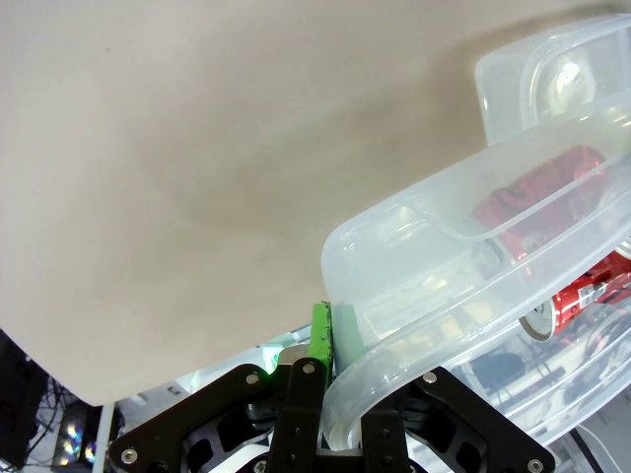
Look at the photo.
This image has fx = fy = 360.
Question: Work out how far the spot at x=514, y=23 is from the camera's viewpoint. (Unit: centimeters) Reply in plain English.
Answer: The distance between the lens and the spot at x=514, y=23 is 25.9 centimeters.

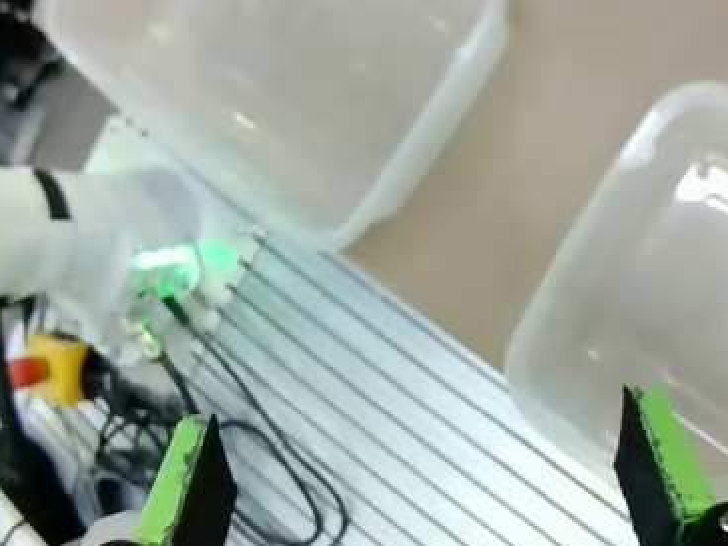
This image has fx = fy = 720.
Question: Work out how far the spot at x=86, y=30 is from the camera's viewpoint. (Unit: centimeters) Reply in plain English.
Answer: The distance between the lens and the spot at x=86, y=30 is 62.2 centimeters.

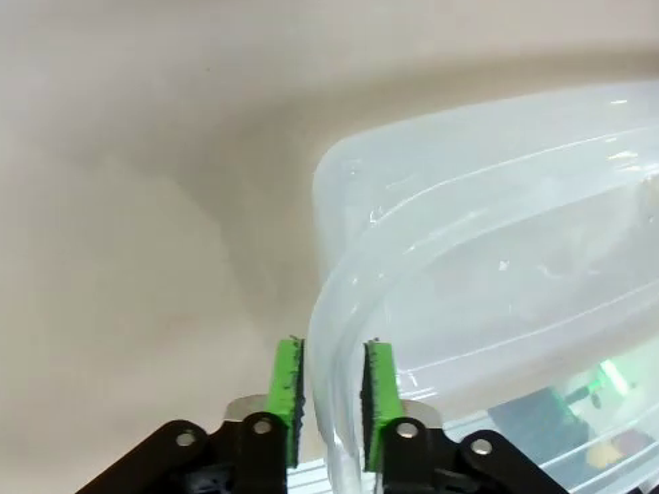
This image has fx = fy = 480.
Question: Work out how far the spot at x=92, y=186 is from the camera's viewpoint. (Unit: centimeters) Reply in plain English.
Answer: The distance between the lens and the spot at x=92, y=186 is 16.3 centimeters.

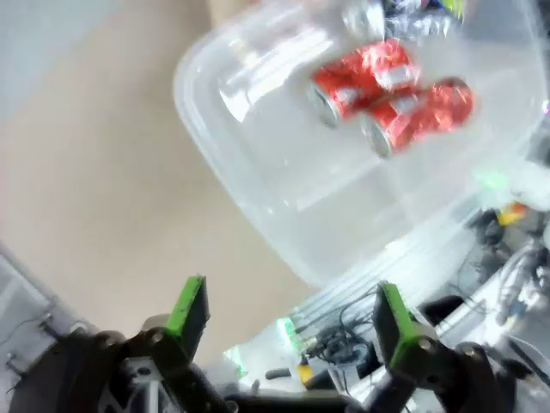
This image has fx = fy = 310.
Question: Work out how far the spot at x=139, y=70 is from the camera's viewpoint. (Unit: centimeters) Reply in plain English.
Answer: The distance between the lens and the spot at x=139, y=70 is 35.8 centimeters.

